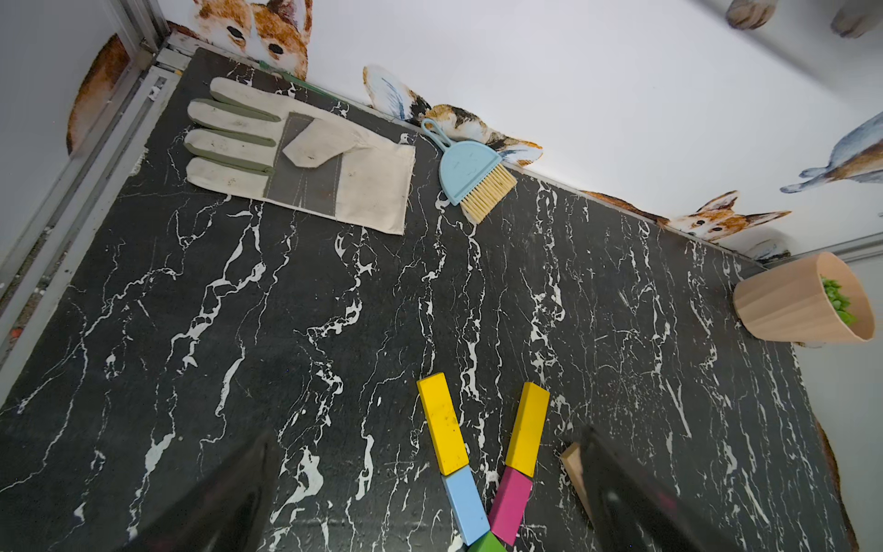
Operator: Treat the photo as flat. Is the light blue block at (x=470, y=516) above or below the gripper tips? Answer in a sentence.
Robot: The light blue block at (x=470, y=516) appears below the gripper tips in the photo.
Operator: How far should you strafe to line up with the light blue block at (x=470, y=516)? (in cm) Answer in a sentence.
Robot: The lateral move that lines the hand up with the light blue block at (x=470, y=516) is 3.9 centimetres to the right.
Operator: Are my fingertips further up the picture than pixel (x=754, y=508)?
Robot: Yes.
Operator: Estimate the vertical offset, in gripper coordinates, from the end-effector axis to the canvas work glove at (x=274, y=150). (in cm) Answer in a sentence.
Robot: The up/down move of the end effector in its own frame that lines it up with the canvas work glove at (x=274, y=150) is 4.1 centimetres up.
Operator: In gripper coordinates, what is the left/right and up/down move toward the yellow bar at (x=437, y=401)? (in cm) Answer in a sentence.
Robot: In the gripper's own frame, pointing the fingers straight at the yellow bar at (x=437, y=401) calls for a shift of 0.5 centimetres to the right and 17.8 centimetres down.
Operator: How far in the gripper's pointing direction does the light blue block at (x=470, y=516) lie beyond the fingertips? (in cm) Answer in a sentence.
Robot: The fingertips would draw even with the light blue block at (x=470, y=516) after a forward move of 10.7 centimetres.
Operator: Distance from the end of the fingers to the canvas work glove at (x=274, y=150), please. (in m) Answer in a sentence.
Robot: From the fingertips, the distance to the canvas work glove at (x=274, y=150) comes to 0.365 metres.
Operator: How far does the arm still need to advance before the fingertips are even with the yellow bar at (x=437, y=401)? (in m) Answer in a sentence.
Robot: To be level with the yellow bar at (x=437, y=401), the gripper must still advance 0.172 metres.
